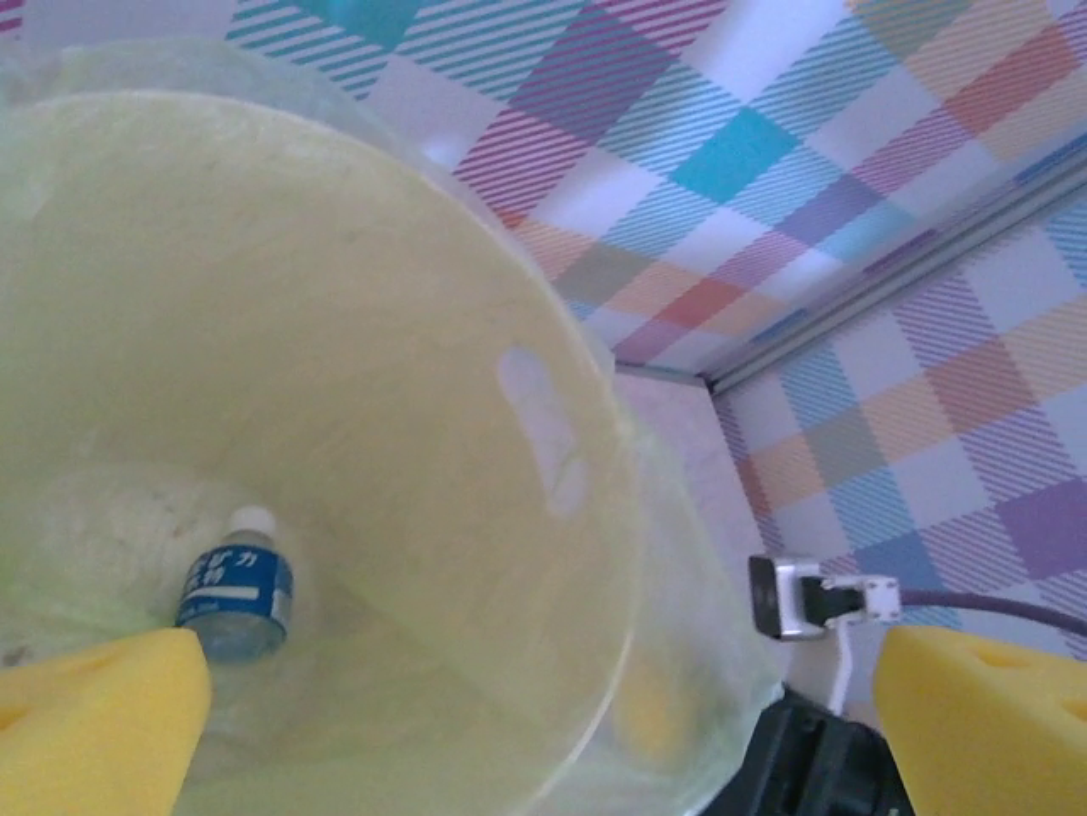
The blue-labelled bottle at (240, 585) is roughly 5.9cm across.
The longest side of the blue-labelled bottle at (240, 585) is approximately 10.0cm.
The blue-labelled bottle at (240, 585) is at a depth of 39.0cm.
